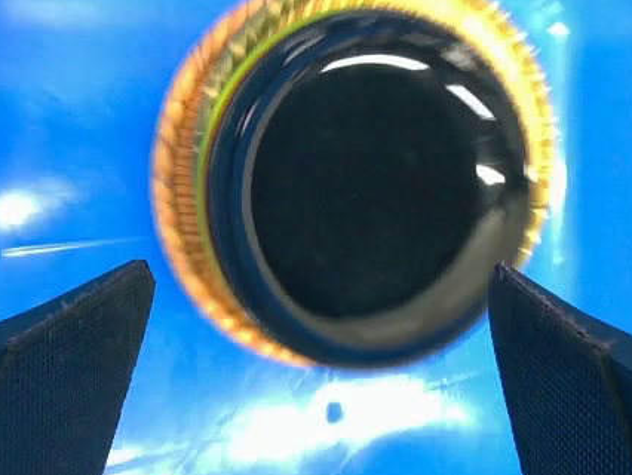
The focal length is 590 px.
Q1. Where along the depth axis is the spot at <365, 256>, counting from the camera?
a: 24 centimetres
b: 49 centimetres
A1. a

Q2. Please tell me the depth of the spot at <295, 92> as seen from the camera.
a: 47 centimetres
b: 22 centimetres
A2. b

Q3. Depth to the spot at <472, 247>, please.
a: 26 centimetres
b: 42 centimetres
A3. a

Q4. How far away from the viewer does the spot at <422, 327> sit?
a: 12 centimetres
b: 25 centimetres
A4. b

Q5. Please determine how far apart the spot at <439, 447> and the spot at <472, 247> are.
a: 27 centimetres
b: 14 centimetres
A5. b

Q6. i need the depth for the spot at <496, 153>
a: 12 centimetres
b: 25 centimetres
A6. b

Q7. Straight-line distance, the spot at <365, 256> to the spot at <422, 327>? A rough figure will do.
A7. 4 centimetres

